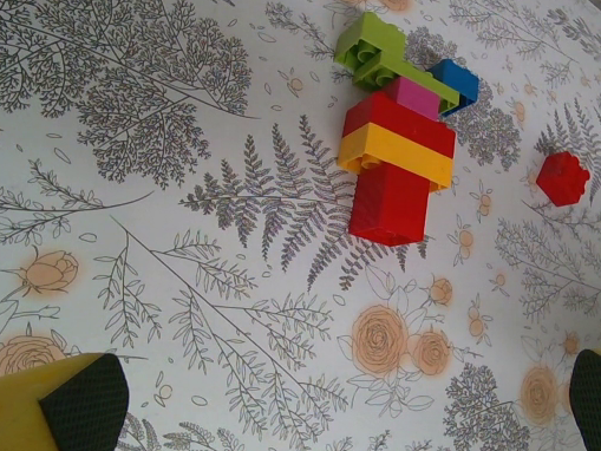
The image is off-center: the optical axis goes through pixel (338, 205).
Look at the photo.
Question: Give three numbers, x, y, z, in millimetres: the position of the red square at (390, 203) relative to the camera, with axes x right, y down, z forward.
Answer: [29, -1, 257]

